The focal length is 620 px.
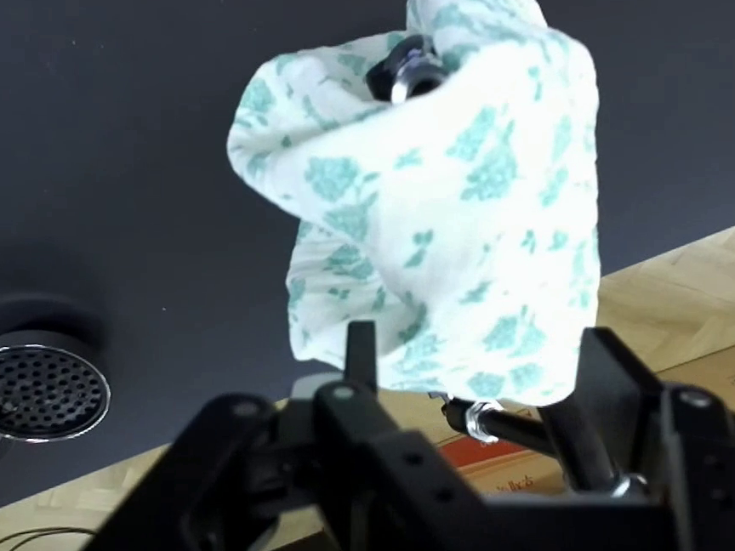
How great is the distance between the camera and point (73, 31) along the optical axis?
0.32m

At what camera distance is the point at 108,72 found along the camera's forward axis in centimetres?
34.0

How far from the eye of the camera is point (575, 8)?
0.38 metres

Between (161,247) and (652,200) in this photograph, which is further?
(652,200)

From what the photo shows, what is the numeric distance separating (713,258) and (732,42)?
1.39 metres

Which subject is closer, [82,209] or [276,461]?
[276,461]

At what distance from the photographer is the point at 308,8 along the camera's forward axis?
1.134 feet

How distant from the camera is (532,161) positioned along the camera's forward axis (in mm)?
149

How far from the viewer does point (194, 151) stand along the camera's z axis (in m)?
0.38

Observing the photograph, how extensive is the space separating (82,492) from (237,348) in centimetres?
139.1

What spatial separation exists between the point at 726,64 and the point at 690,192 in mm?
101

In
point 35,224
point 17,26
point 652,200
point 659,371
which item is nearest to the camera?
point 17,26

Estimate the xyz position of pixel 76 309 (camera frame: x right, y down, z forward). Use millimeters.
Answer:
(-198, 23, 424)

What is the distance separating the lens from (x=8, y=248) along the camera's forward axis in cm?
38.6

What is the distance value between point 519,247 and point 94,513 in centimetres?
180.8

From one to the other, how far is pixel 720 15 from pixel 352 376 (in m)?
0.41

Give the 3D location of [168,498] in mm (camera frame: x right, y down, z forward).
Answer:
(-29, 33, 92)

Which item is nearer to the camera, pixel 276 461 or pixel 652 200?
pixel 276 461

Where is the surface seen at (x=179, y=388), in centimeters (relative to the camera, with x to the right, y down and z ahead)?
(-14.7, 8.8, 48.6)

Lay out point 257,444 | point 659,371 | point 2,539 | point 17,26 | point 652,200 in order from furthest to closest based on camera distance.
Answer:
point 659,371 > point 2,539 > point 652,200 > point 17,26 > point 257,444

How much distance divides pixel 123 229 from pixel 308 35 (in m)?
0.17

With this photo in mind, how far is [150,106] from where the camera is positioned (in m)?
0.36

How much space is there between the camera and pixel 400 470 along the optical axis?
9.3 centimetres
